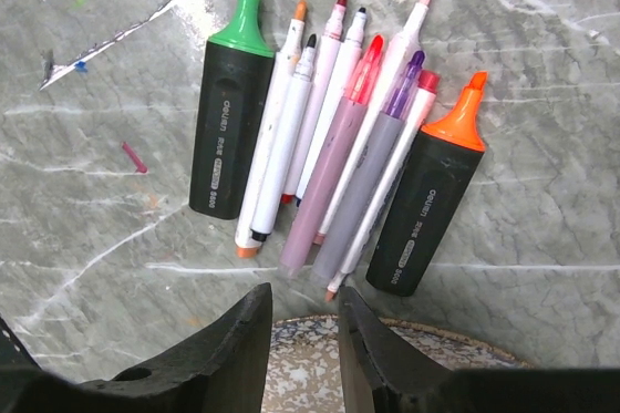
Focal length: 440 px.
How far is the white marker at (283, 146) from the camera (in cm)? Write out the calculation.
Actual span ≈ 8.7 cm
Edge pixels: (258, 240), (313, 35)
Span in the image = √((313 − 258)² + (240 − 35)²) = 212 px
Distance = focal length × actual span ÷ span in the image = 440 × 8.7 ÷ 212 = 18.1 cm
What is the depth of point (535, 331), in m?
0.21
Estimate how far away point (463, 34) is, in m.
0.17
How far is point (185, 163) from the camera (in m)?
0.20
